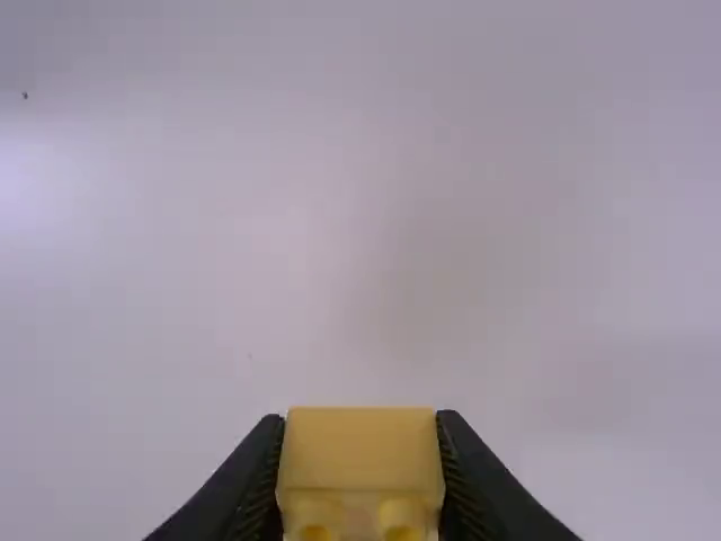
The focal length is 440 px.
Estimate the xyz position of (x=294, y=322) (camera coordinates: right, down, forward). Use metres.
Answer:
(-0.029, 0.020, 0.191)

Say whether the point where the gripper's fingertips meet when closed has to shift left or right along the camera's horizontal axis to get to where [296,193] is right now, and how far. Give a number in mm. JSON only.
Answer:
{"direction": "left", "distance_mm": 27}

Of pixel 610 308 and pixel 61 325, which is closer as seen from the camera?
pixel 610 308

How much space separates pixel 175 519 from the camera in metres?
0.056

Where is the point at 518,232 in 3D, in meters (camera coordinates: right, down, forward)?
(0.063, -0.017, 0.177)

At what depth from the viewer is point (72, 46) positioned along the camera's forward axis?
0.590 feet

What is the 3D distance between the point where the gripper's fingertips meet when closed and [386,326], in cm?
9.4

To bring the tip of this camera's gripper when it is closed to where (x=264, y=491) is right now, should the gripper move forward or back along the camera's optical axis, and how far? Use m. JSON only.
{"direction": "back", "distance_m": 0.024}

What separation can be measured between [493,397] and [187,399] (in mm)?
137

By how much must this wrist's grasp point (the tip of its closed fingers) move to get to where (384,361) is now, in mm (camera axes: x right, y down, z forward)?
(9, 2, 95)

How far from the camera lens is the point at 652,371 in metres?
0.181

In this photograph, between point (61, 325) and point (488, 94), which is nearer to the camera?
point (488, 94)

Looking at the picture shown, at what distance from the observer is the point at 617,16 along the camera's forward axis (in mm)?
161

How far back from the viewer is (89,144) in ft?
0.609

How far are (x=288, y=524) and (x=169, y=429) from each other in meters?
0.148

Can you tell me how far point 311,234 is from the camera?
7.24 inches

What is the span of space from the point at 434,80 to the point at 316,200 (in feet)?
0.215

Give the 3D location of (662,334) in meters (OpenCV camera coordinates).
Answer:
(0.122, 0.024, 0.178)

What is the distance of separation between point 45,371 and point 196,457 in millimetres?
81

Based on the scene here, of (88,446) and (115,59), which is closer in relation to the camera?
(115,59)

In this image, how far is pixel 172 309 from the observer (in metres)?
0.194

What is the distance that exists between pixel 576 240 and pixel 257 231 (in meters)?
0.130

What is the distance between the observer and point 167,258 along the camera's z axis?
0.626ft

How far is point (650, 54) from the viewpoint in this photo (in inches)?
6.39

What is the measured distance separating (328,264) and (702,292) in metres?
0.150
